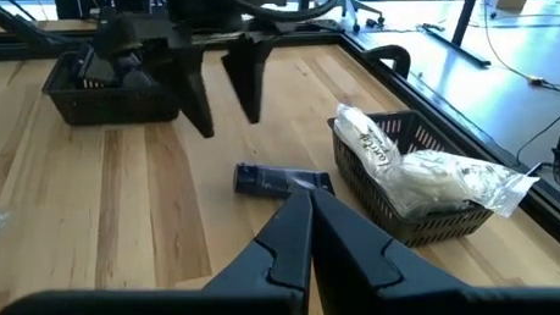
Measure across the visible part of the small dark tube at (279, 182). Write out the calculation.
Real span ≈ 9.6 cm
Edges: (235, 178), (332, 188)
Span in pixels = sqrt((332 - 235)^2 + (188 - 178)^2) = 98 px
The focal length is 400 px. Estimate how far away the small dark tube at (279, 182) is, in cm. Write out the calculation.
Distance from the camera = focal length * real span / span in pixels = 400 * 9.6 / 98 = 39.2 cm
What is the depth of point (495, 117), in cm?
225.1
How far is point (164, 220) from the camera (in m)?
0.354
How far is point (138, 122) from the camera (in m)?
0.479
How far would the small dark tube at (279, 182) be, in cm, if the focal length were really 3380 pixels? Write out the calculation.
Distance from the camera = focal length * real span / span in pixels = 3380 * 9.6 / 98 = 331.1 cm
